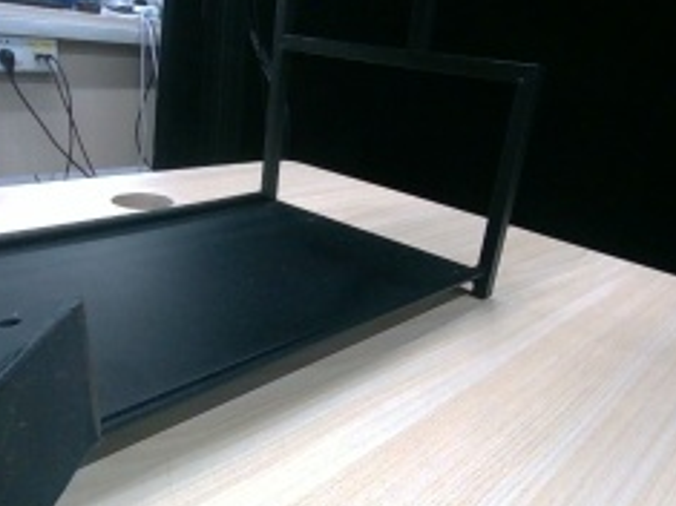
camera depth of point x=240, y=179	24.7 in
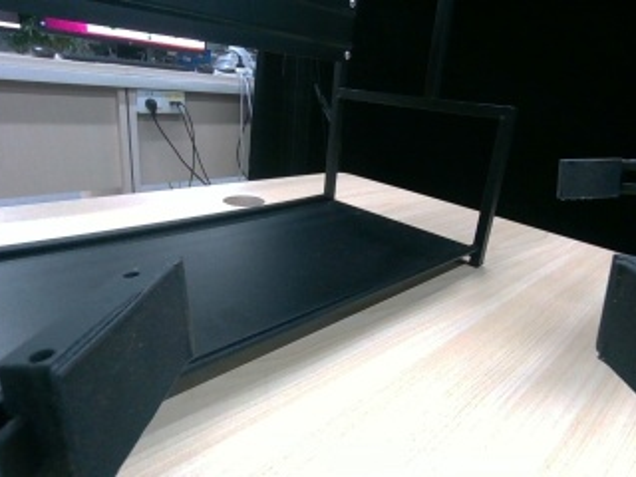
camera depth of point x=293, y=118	59.8 in
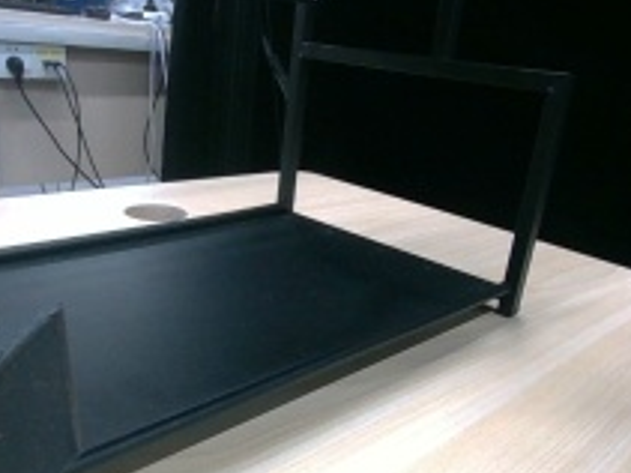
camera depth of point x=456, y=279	16.0 in
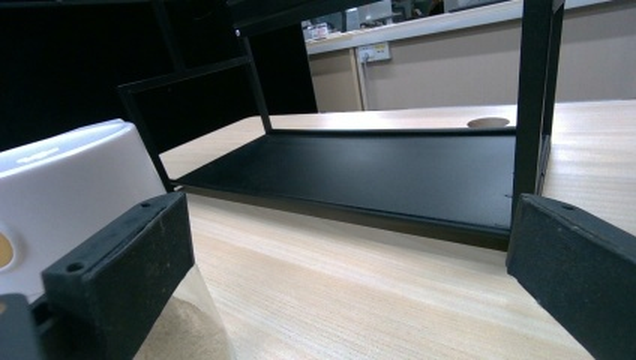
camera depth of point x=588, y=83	50.8 in
